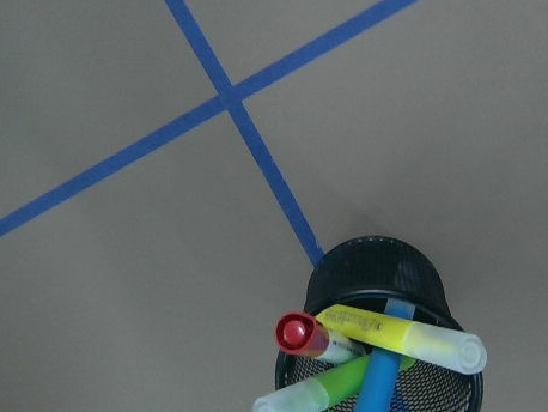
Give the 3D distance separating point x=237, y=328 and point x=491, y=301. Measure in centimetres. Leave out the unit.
15.4
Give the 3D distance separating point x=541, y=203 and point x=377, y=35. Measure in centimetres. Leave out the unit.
13.1
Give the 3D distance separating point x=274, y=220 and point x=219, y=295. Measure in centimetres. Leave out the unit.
6.0
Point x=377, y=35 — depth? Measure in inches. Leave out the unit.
11.7
